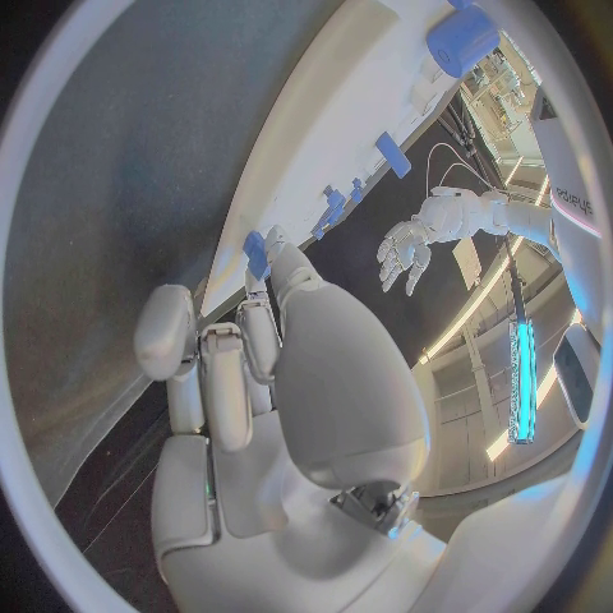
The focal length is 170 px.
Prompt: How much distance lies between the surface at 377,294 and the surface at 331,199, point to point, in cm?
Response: About 109.1 centimeters apart.

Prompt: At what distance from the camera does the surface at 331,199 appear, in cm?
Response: Maybe 12.7 centimeters.

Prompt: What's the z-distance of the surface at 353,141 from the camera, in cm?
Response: That's 8.9 centimeters.

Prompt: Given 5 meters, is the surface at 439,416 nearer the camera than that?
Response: Yes

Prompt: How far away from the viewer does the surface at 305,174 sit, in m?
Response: 0.085 meters from the camera.

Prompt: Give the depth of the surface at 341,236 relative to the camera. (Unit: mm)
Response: Somewhere near 1043 millimeters.

